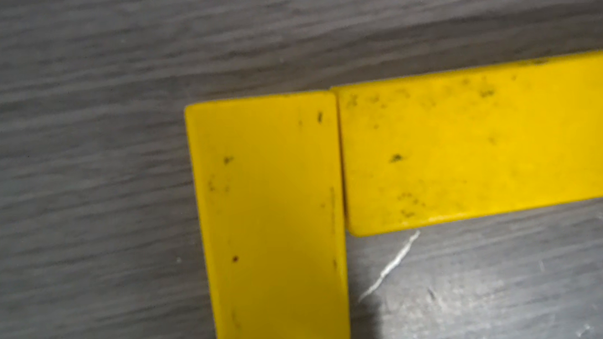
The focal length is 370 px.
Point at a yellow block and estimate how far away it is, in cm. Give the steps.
Position in the image: (266, 163)
Opposite edges: (212, 306), (346, 289)
Span in pixels = √((346 − 212)² + (306 − 289)²) = 135 px
Physical span ≈ 2.6 cm
Depth = focal length × physical span / span in pixels = 370 × 2.6 / 135 = 7.1 cm
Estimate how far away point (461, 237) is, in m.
0.09
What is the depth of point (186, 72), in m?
0.08
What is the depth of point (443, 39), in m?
0.08
